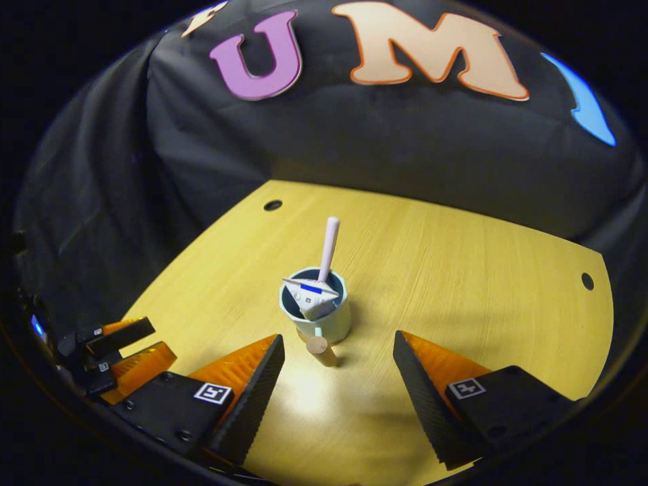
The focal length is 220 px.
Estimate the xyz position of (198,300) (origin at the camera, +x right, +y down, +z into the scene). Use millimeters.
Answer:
(-275, 139, 399)

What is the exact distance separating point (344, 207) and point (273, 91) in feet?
1.30

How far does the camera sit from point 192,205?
2.399 ft

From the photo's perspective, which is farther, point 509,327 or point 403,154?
point 403,154

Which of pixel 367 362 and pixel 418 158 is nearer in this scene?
pixel 367 362

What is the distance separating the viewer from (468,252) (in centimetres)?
37.9

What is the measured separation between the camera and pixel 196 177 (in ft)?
2.01

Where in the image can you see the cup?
(327, 322)

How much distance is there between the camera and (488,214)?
0.44 metres

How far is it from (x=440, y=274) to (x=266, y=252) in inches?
14.44

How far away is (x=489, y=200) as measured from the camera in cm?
40.8

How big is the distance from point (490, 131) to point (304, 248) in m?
0.51

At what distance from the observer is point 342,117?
0.42 meters

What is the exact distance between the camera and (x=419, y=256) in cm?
40.1

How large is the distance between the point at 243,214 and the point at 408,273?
19.16 inches

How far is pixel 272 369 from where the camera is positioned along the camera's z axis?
10.1cm

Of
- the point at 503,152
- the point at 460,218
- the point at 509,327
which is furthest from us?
the point at 460,218

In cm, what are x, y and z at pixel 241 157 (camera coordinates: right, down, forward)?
(-24.7, -28.7, 56.6)
